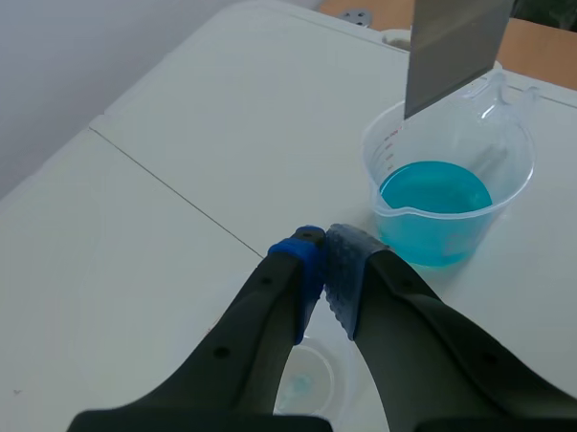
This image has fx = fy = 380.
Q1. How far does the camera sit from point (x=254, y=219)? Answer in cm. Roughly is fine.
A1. 33 cm.

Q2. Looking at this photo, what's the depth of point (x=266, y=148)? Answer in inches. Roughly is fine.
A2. 14 in.

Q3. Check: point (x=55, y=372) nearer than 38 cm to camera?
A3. Yep.

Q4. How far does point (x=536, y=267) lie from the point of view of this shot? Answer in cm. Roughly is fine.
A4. 25 cm.

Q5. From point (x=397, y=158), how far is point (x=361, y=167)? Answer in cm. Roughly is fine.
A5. 6 cm.

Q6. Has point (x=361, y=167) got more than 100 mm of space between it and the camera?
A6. Yep.

